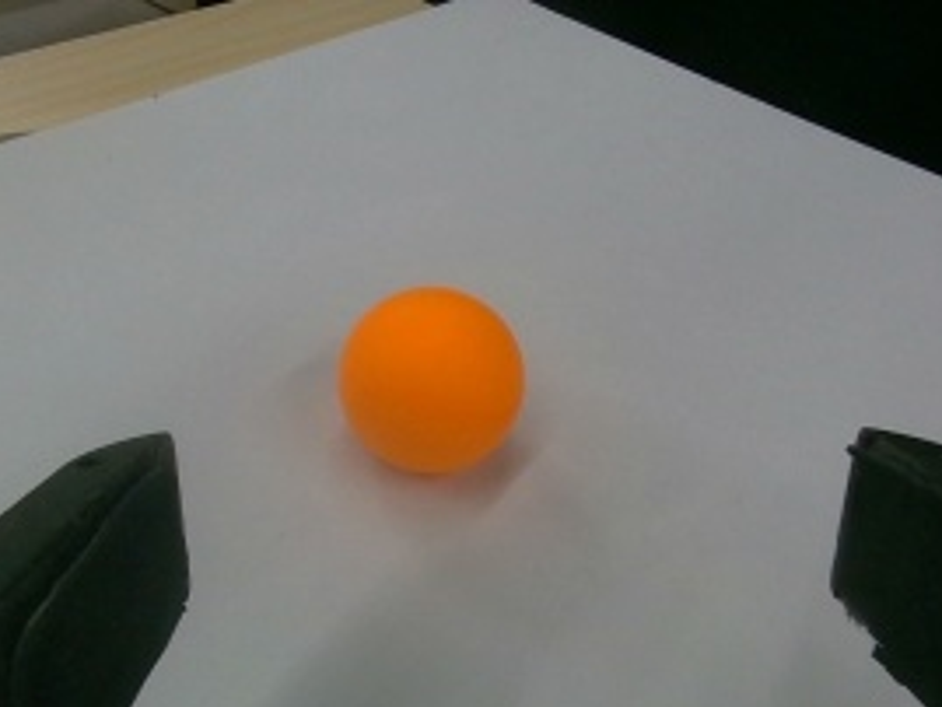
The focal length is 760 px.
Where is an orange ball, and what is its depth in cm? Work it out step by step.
Pixel: (432, 379)
Edge pixels: (337, 381), (523, 381)
Apparent size = 523 - 337 = 186 px
Real size ≈ 3.8 cm
Distance = focal length * real size / apparent size = 760 * 3.8 / 186 = 15.5 cm
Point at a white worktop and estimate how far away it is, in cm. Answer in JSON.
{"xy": [670, 194], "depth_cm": 26.9}
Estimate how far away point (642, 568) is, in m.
0.163
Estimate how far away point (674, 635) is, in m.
0.153
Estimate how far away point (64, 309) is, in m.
0.195
